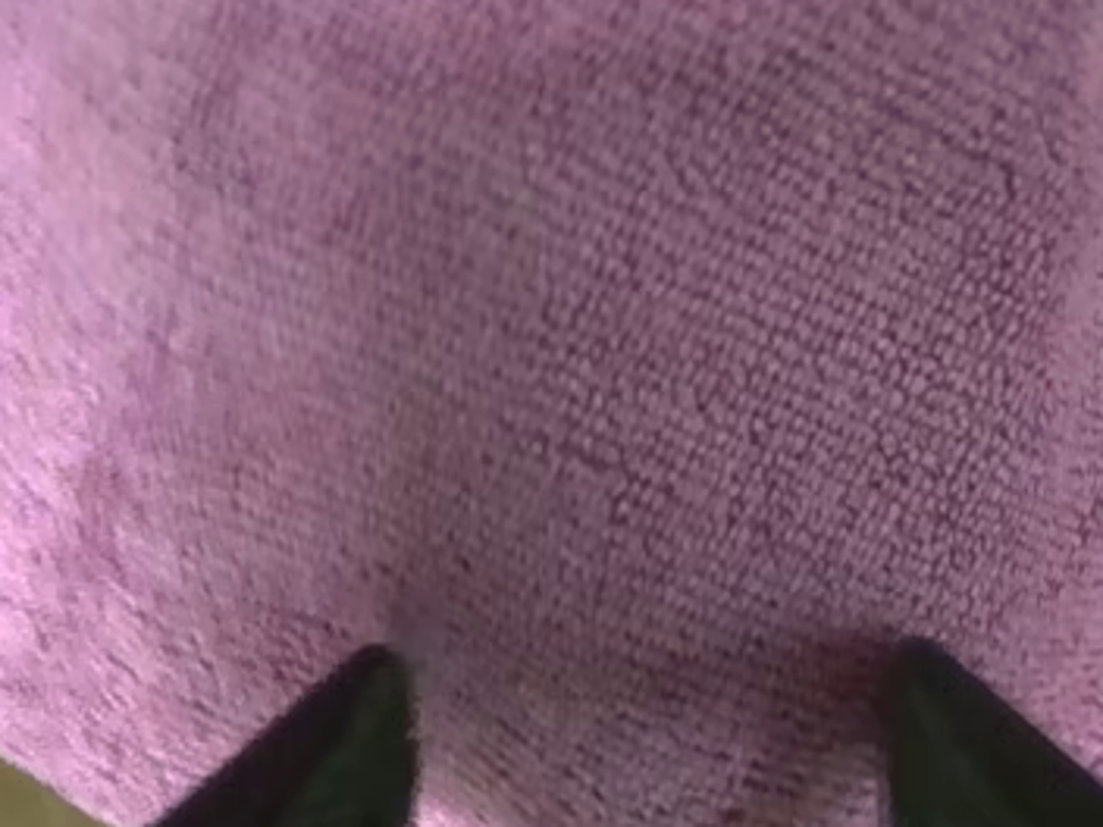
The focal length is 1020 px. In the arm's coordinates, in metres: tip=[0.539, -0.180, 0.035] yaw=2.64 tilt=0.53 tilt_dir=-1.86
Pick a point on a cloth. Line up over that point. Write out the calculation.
Cloth: at (596, 242)
Spot straight below the gripper: (633, 719)
Gap right in the image ≈ -0.003 m
Gap up in the image ≈ 0.044 m
Image right, in the arm's axes = (cos(yaw), sin(yaw)) = (cos(2.64), sin(2.64)) = (-0.877, 0.481)
Image up, in the arm's axes = (-sin(yaw), cos(yaw)) = (-0.481, -0.877)
Move = gap right × image right + gap up × image up = -0.003 × (-0.877, 0.481) + 0.044 × (-0.481, -0.877) = (-0.019, -0.040) m
New position = tip + move = (0.539, -0.180) + (-0.019, -0.040) = (0.520, -0.220) m
Length of the move = √((-0.019)² + (-0.040)²) = 0.044 m
Lined up before moving (within 0.02 m)? 0.044 ≥ 0.02, so no
